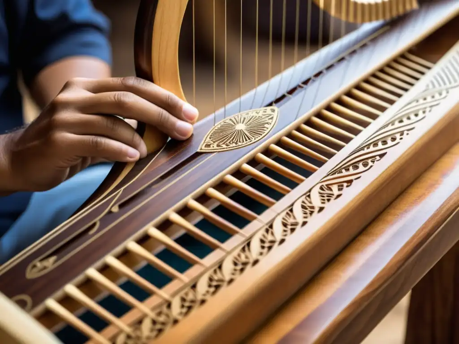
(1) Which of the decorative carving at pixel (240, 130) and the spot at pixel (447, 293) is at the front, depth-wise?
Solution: The decorative carving at pixel (240, 130)
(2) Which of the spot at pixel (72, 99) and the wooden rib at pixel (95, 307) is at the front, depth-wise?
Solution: The wooden rib at pixel (95, 307)
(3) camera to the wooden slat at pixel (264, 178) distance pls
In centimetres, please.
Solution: About 49.8 centimetres
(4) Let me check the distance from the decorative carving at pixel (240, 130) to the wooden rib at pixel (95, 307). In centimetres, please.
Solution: About 19.2 centimetres
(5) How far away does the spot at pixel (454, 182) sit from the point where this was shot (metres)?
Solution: About 0.535 metres
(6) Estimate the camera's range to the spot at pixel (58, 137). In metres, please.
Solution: About 0.500 metres
